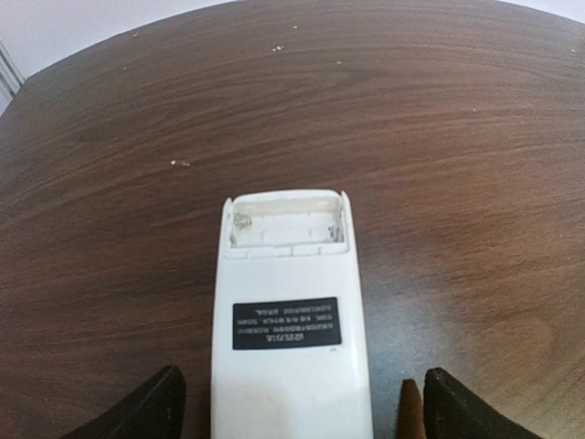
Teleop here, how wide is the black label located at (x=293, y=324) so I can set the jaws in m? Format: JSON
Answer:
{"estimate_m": 0.016}
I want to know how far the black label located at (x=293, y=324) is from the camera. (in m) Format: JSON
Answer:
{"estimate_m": 0.100}
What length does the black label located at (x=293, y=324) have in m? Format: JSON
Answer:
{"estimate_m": 0.036}
